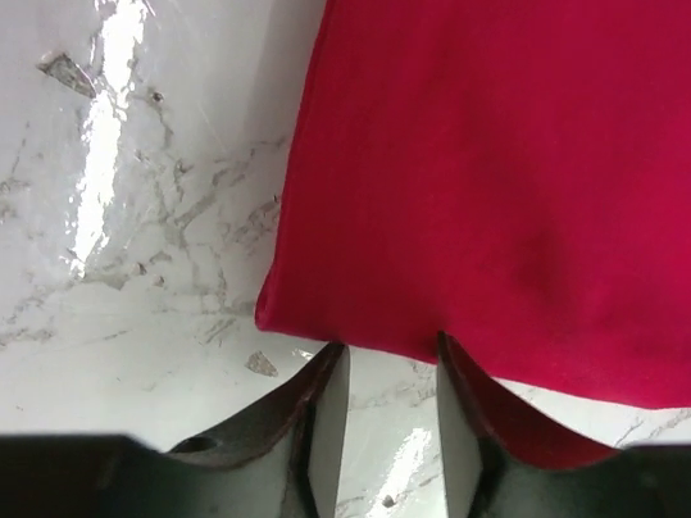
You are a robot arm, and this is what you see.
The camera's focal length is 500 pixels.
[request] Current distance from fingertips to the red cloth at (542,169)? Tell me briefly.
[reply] The red cloth at (542,169) sits 7 centimetres from the gripper's fingertips.
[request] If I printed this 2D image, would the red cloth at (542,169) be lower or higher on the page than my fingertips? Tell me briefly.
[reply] In the 2D image, the red cloth at (542,169) appears higher than the fingertips.
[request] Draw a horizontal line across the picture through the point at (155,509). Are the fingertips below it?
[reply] No.
